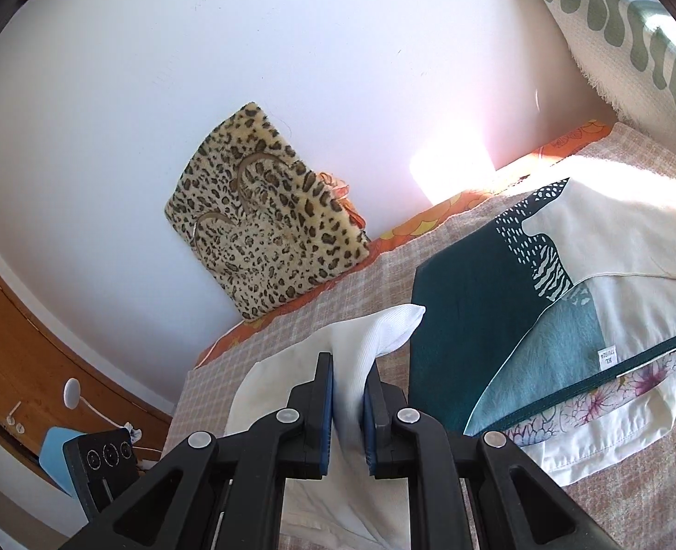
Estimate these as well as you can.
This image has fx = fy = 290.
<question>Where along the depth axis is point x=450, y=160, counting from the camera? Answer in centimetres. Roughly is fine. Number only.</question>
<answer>48</answer>
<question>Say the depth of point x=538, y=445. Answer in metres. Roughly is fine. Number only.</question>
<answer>0.12</answer>
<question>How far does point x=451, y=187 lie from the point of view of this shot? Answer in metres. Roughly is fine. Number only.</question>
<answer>0.52</answer>
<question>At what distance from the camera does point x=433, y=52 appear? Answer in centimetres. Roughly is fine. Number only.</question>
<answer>35</answer>
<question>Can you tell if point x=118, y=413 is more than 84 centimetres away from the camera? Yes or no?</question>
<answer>Yes.</answer>
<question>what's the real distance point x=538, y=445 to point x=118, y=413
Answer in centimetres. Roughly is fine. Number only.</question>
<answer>196</answer>
